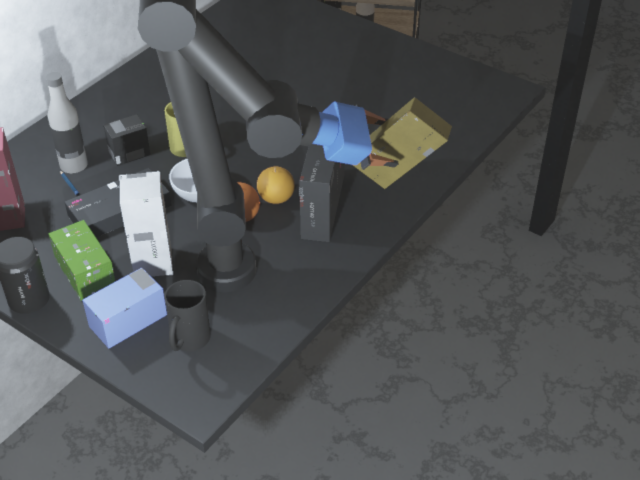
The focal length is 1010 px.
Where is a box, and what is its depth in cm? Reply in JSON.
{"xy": [82, 259], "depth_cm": 188.7}
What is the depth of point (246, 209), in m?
2.011
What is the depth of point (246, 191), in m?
2.016
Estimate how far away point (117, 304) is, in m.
1.800
